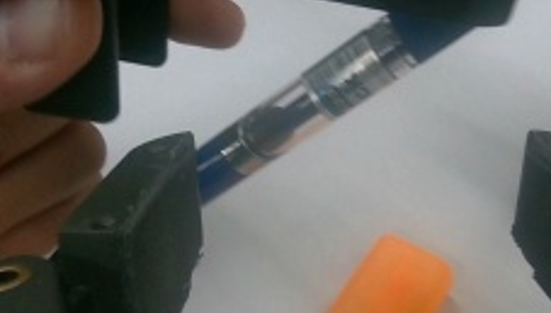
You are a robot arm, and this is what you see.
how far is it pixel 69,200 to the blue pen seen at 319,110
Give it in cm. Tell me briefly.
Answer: Measured point to point, pixel 69,200 and the blue pen seen at 319,110 are 6.4 centimetres apart.
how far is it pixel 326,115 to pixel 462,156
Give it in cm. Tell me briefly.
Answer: Measured point to point, pixel 326,115 and pixel 462,156 are 12.7 centimetres apart.
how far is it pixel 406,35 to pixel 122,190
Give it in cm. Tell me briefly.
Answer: Measured point to point, pixel 406,35 and pixel 122,190 are 5.2 centimetres apart.
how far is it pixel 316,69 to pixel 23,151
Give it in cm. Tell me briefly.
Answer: Measured point to point, pixel 316,69 and pixel 23,151 are 5.8 centimetres apart.
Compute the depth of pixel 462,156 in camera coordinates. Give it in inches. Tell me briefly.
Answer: The depth of pixel 462,156 is 7.8 inches.
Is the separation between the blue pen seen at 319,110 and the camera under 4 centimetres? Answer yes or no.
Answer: no
